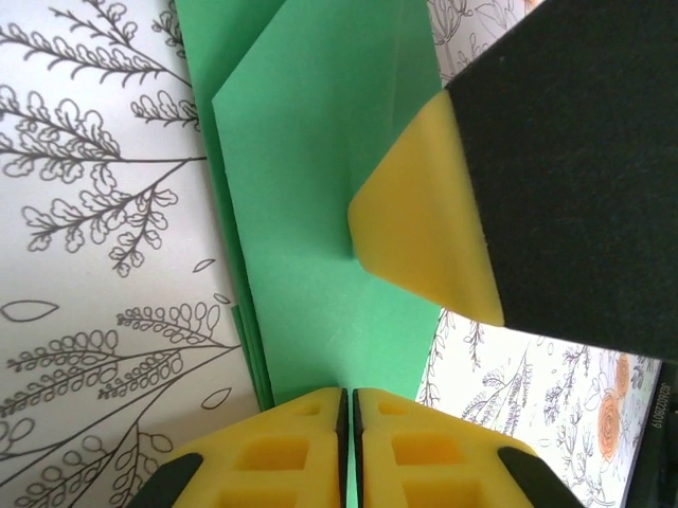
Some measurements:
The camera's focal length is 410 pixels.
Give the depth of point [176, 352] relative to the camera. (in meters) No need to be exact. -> 0.08m.
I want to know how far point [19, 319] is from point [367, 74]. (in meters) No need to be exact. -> 0.10m.
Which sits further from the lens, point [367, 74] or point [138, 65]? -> Point [367, 74].
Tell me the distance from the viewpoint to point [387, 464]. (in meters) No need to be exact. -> 0.06m.
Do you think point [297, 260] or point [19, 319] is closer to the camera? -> Point [19, 319].
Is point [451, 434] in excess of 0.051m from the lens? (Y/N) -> Y.
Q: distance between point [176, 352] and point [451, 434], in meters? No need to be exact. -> 0.05m.
